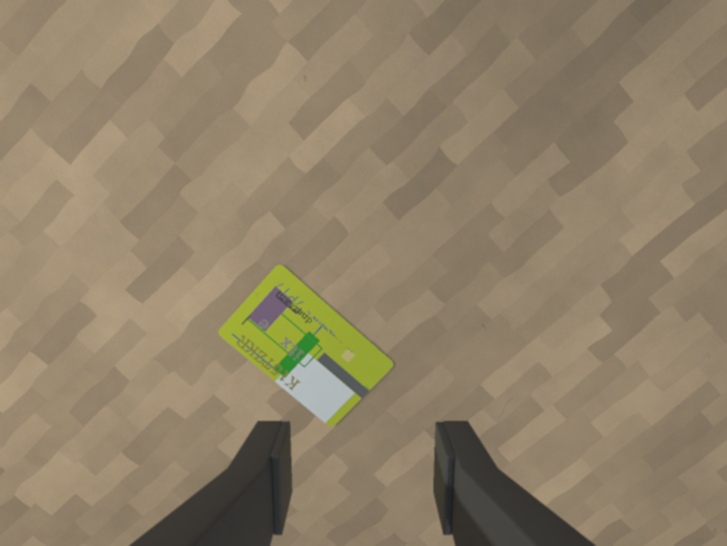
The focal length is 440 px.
Still short of the spot at pixel (118, 172) after the jaws advance 2 inches straight ahead? Yes or no?

Yes

Tell me the end-effector-frame translation to the spot at pixel (189, 6). [inches] Roughly is fine.

3 inches left / 6 inches up / 5 inches forward

vertical offset, wrist-cam image, gripper line to the spot at pixel (118, 172)
[inches] Roughly is fine.

3 inches up

Guess how far the spot at pixel (463, 343) is from the lens. [inches] Roughly is fine.

10 inches

By how much, and which way, is the spot at pixel (463, 343) off to the side of the gripper (inches)? Roughly is fine.

2 inches right

